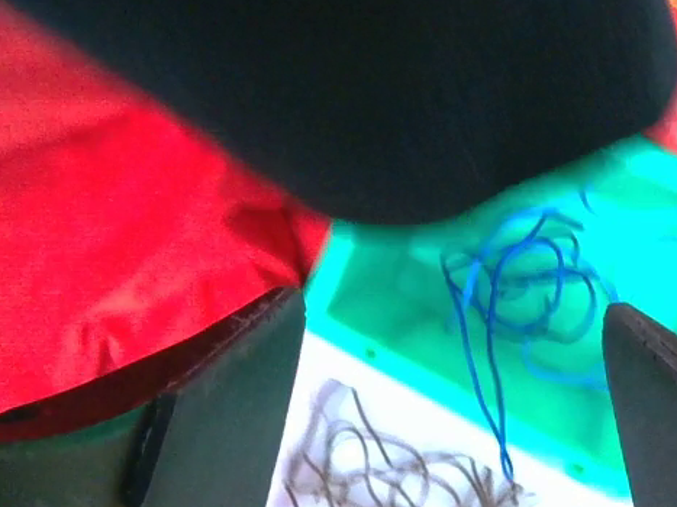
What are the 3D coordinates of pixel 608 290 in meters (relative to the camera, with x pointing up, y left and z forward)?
(-0.018, -0.126, 0.277)

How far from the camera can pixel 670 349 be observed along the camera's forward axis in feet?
0.328

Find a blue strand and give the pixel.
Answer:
[500,433]

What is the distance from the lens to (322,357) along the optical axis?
0.855 ft

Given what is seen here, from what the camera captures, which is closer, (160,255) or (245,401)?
(245,401)

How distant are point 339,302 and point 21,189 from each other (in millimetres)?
147

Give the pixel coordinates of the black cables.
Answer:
(409, 506)

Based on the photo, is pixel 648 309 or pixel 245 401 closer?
pixel 245 401

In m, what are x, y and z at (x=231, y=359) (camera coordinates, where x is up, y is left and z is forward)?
(-0.018, 0.017, 0.109)

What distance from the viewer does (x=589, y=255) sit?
28.0 cm

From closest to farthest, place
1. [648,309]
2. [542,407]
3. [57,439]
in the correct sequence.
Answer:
[57,439] → [542,407] → [648,309]

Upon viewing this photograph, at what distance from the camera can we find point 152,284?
0.964ft

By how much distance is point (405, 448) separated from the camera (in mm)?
328

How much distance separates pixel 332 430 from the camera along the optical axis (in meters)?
0.335

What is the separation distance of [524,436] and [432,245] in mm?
116

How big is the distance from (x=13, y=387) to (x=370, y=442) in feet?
0.591

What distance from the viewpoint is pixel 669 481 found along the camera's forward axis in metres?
0.095

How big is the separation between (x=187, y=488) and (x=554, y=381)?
22.1cm

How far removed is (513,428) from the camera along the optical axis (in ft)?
0.744
